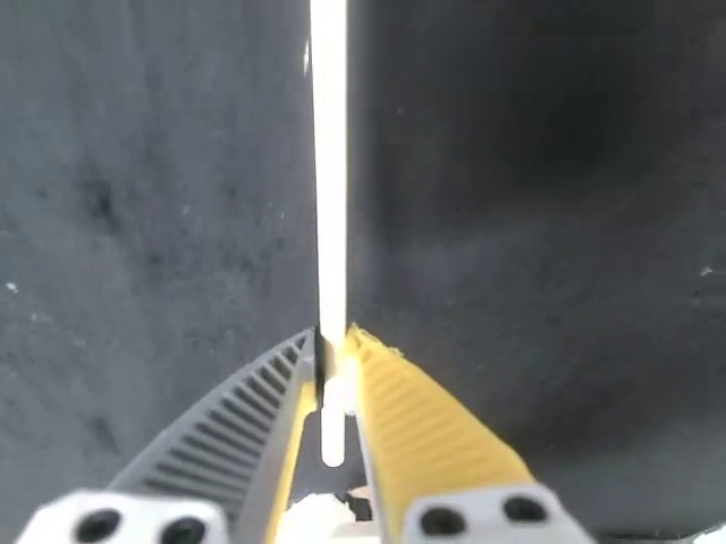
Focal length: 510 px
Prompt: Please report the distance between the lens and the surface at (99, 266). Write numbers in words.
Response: six inches

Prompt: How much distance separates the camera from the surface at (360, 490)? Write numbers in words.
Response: nine inches

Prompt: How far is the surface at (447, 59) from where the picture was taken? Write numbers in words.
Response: four inches

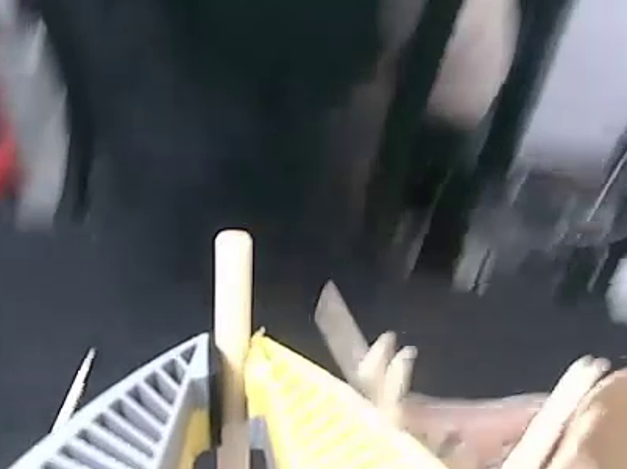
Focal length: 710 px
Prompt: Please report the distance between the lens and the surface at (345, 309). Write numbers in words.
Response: twenty-one inches

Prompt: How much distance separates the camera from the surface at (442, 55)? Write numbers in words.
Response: twenty-five inches

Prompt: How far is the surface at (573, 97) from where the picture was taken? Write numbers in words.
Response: seventy-two inches

